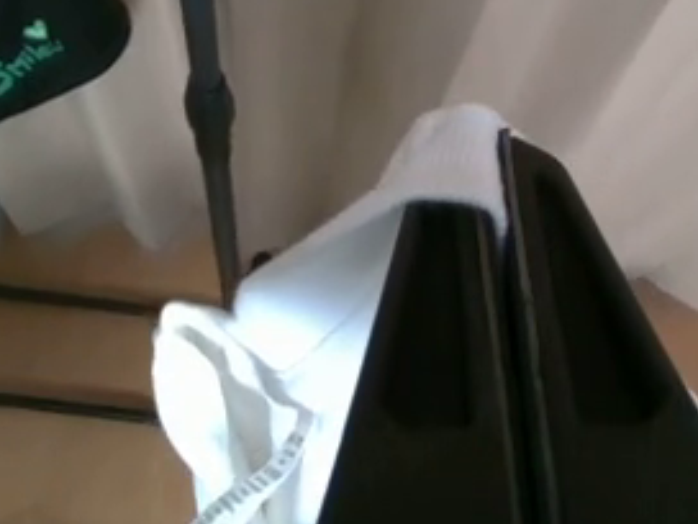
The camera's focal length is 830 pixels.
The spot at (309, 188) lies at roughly 1.25 m from the camera.
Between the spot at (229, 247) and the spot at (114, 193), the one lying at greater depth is the spot at (114, 193).
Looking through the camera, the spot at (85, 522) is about 1.26 m away.
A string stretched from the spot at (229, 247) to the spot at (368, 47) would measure 0.28 m.
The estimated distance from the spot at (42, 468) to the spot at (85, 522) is 0.10 m.
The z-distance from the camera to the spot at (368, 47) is 0.91 m.
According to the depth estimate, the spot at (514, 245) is 0.10 m from the camera.
